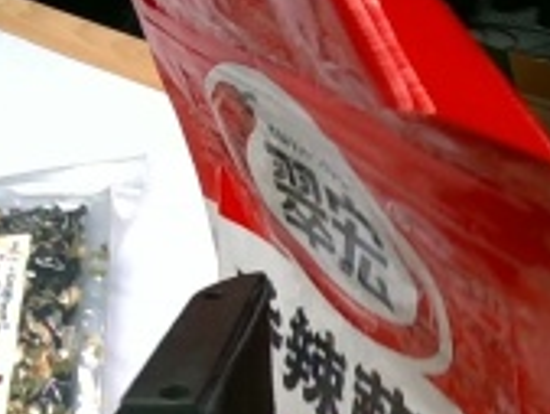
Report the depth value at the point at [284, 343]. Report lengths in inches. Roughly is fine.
It's roughly 7 in from the lens.
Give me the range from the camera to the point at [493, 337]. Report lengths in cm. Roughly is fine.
The camera is 8 cm from the point at [493, 337].
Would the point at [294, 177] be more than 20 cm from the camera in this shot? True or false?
False.
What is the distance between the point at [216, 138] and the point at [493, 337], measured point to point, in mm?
I'd say 98 mm.
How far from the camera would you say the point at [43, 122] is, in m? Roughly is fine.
The depth is 0.50 m.
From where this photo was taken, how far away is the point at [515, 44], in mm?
Approximately 1965 mm.
